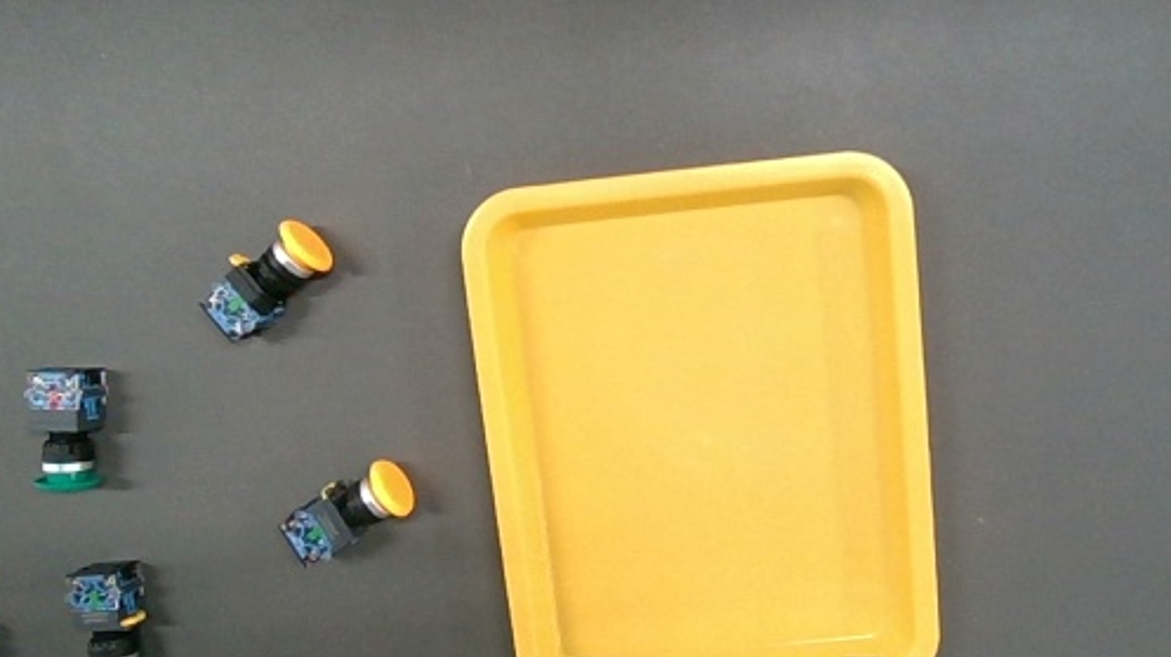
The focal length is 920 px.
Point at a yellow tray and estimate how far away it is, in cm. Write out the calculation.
Pixel: (703, 427)
Edges: (489, 462), (928, 415)
Span in pixels = √((928 − 489)² + (462 − 415)²) = 442 px
True span ≈ 26.8 cm
Depth = focal length × true span / span in pixels = 920 × 26.8 / 442 = 55.8 cm
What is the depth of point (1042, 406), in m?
0.57
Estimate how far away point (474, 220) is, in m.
0.54
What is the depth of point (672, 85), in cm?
55.2
